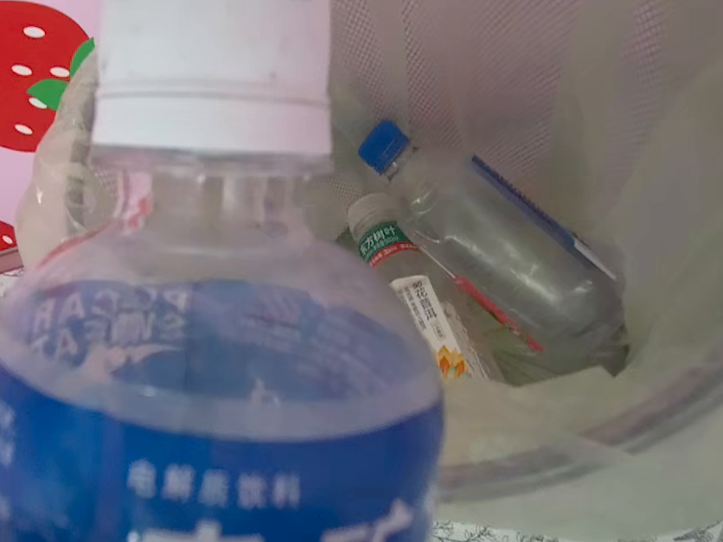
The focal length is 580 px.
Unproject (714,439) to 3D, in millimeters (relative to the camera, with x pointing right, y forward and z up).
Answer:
(66, 142, -30)

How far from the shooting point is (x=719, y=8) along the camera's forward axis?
0.22 meters

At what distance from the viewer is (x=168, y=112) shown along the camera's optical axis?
5.9cm

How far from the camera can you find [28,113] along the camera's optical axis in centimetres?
45.2

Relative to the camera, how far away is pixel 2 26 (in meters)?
0.37

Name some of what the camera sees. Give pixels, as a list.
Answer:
- blue-labelled plastic bottle (206, 423)

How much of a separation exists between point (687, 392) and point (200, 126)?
0.426 feet

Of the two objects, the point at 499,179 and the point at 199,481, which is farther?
the point at 499,179

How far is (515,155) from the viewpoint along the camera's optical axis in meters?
0.40

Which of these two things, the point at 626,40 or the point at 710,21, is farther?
the point at 626,40

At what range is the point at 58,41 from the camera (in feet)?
1.30

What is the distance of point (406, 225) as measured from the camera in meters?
0.42

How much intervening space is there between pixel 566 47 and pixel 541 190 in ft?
0.37

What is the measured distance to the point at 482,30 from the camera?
32.9cm

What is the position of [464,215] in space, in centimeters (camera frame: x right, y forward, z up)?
(6.1, 40.5, 3.5)

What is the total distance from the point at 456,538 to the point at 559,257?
0.590 feet

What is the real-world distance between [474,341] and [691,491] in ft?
0.88

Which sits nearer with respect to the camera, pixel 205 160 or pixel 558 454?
pixel 205 160
